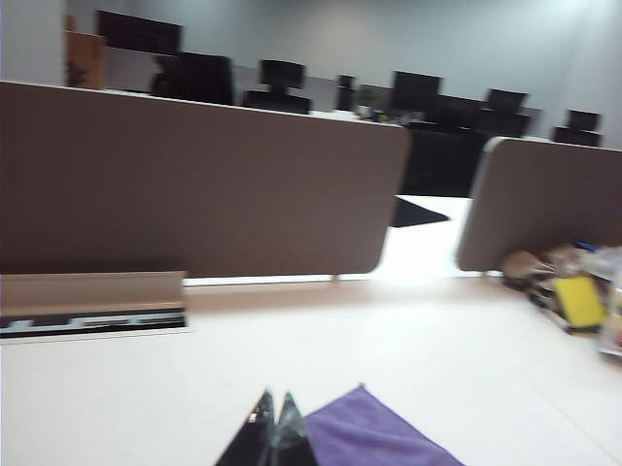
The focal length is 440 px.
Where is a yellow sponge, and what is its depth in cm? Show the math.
Pixel: (577, 295)
Opposite edges: (571, 278), (589, 327)
Size in the image = sqrt((589 - 571)**2 + (327 - 278)**2) = 52 px
True size ~ 10.5 cm
Depth = focal length * true size / size in the image = 440 * 10.5 / 52 = 88.8 cm
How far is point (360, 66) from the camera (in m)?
4.907
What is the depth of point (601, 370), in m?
0.779
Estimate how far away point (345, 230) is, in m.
0.903
